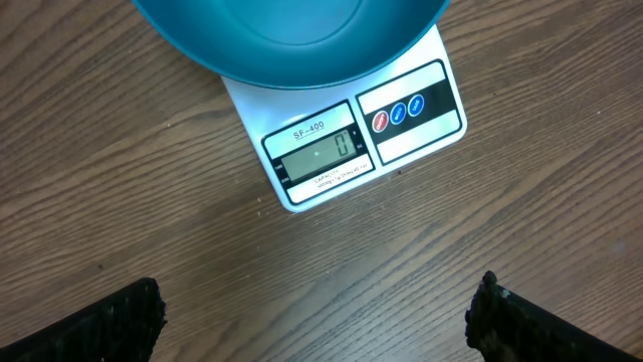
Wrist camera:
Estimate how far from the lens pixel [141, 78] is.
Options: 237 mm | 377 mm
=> 237 mm
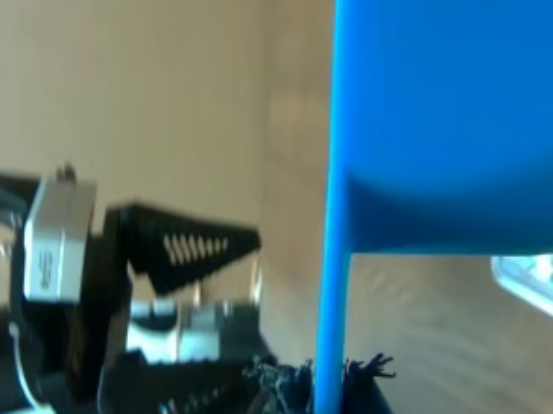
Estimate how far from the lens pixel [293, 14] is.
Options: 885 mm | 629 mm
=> 885 mm
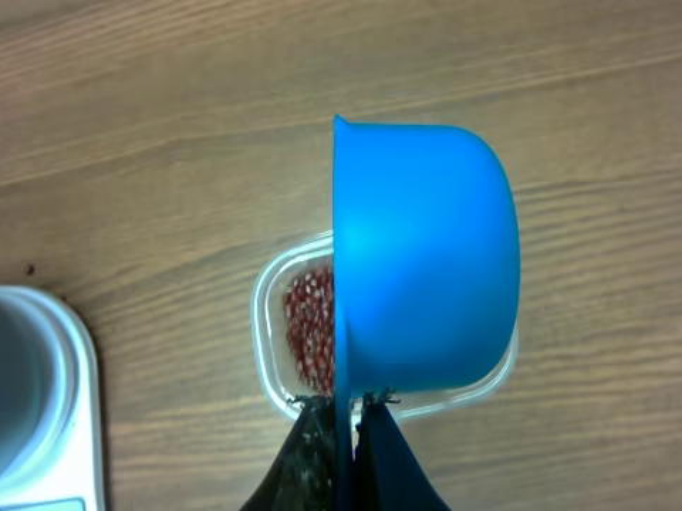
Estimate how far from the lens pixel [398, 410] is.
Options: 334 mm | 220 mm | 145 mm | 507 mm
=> 334 mm
